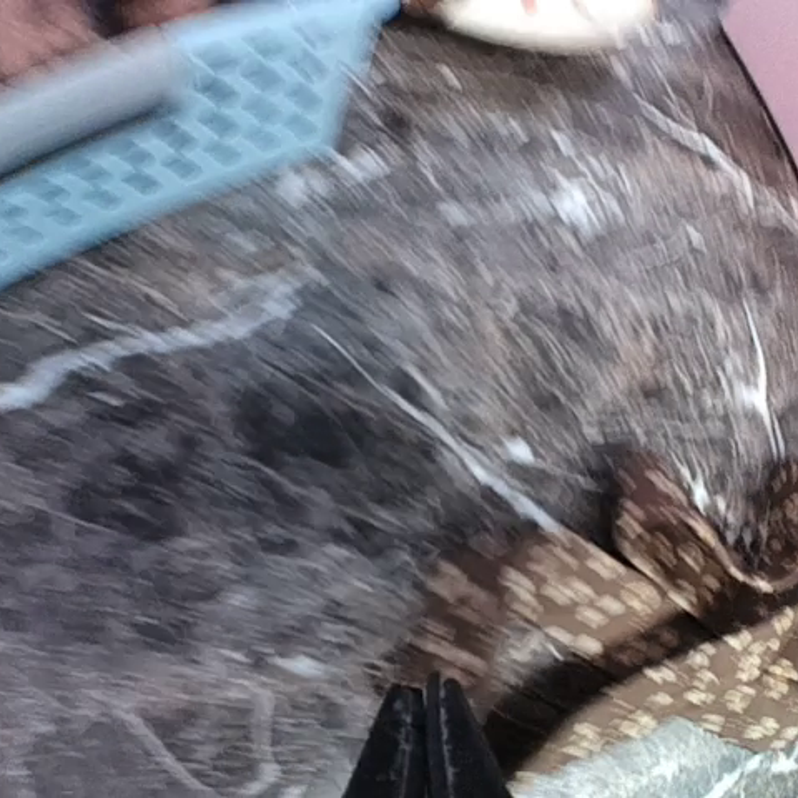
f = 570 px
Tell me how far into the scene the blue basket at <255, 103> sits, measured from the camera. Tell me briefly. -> About 158 mm.
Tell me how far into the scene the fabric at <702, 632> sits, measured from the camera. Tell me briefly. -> About 175 mm.
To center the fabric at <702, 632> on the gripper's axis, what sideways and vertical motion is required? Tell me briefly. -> It's 101 mm right and 60 mm down.
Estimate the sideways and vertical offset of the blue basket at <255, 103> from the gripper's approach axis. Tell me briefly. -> Shift 53 mm left and 108 mm up.
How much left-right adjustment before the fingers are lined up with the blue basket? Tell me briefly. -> 53 mm left or so.
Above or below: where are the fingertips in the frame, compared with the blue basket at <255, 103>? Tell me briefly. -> In the frame, the fingertips are below the blue basket at <255, 103>.
